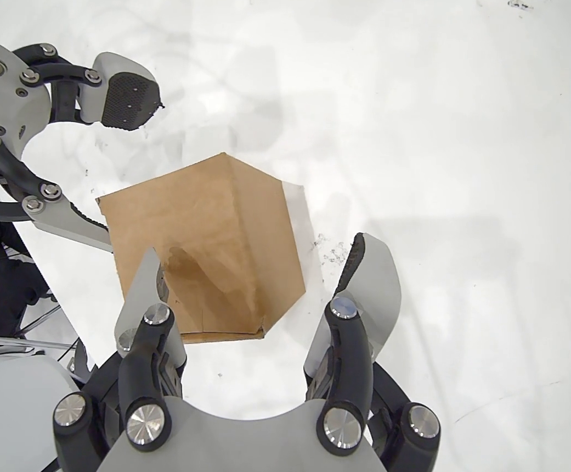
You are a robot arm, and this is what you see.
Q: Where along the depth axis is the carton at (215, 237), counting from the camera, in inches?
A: Along the camera's viewing axis, the carton at (215, 237) is 4.6 in out.
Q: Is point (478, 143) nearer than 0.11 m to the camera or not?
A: no
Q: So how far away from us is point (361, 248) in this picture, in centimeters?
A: From the lens, point (361, 248) is about 10.7 cm away.
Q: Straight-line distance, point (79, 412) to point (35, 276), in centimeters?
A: Taking depth into account, point (79, 412) and point (35, 276) are 97.1 cm apart.
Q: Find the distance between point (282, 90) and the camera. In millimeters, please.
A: The estimated depth of point (282, 90) from the camera is 181 mm.
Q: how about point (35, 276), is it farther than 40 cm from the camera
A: yes
